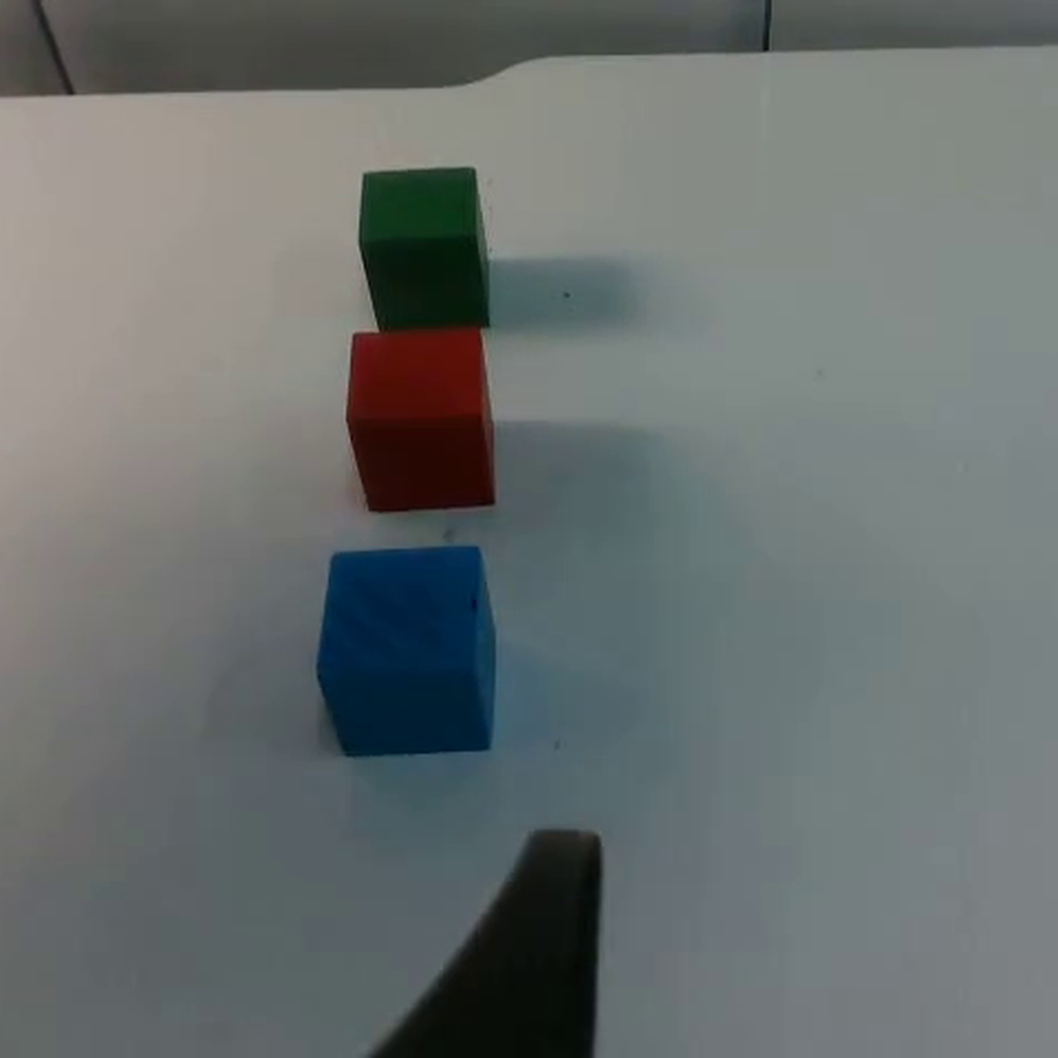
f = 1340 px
The real-world width of the red cube near (x=417, y=402) is close to 5.1 centimetres.
In the depth comparison of the blue cube near (x=406, y=655) and the red cube near (x=417, y=402), the closer one is the blue cube.
The distance separating the blue cube near (x=406, y=655) and the red cube near (x=417, y=402) is roughly 12.0 centimetres.
